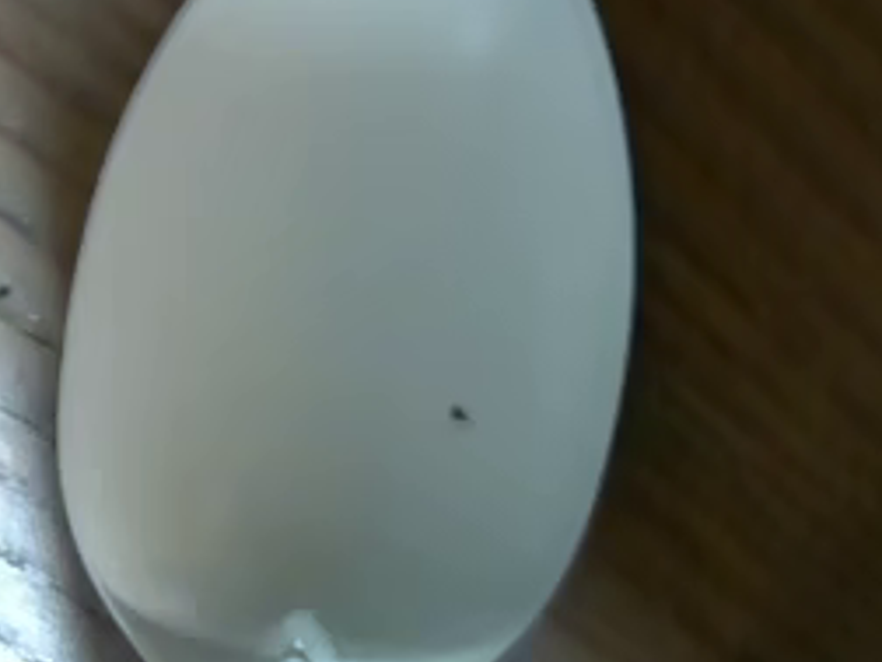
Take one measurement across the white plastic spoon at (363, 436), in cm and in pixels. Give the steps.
Actual size ~ 3.9 cm
Endpoints: (62, 401), (604, 465)
Size in the image = sqrt((604 - 62)**2 + (465 - 401)**2) = 546 px
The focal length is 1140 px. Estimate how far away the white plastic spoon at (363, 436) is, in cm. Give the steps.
Depth = focal length * actual size / size in the image = 1140 * 3.9 / 546 = 8.1 cm
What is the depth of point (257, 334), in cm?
7.7
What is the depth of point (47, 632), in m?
0.090
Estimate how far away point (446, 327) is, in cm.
7.7
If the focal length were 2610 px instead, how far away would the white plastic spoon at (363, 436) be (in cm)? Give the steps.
Depth = focal length * actual size / size in the image = 2610 * 3.9 / 546 = 18.6 cm
